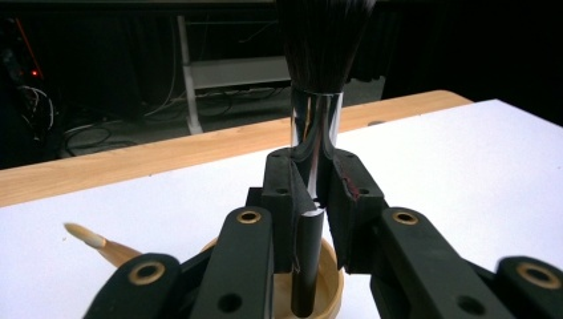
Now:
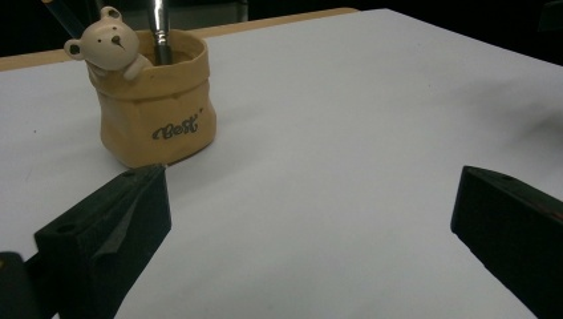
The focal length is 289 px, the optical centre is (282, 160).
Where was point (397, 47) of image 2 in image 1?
[529, 170]
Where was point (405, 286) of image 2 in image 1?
out of view
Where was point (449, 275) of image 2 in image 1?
out of view
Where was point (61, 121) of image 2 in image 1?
hidden
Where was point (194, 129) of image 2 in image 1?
out of view
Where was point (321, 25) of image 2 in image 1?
[425, 127]
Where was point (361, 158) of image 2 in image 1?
out of view
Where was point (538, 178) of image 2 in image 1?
out of view
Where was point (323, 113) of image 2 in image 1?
hidden
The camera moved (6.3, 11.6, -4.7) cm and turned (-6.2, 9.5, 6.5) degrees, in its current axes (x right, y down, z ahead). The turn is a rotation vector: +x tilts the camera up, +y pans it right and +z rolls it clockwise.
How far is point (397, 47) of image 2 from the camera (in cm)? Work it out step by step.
Match in image 1: (529, 170)
Lens distortion: small
Without the rotation = (529, 170) rotated by (6.2, -9.5, -6.5) degrees = (455, 117)
Parallax in y = 117 - 47 = 70 px
Pixels from centre = 117 - 160 = -43 px
Depth = (focal length · move down - pixels from centre · move ahead) / parallax = (289 · 11.6 - (-43) · (-4.7)) / 70 = (3352.4 - 202.1) / 70 = 3150.3 / 70 = 45.0 cm
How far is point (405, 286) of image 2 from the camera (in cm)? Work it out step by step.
Match in image 1: out of view, so can't triangulate
Depth ≈ 16.2 cm
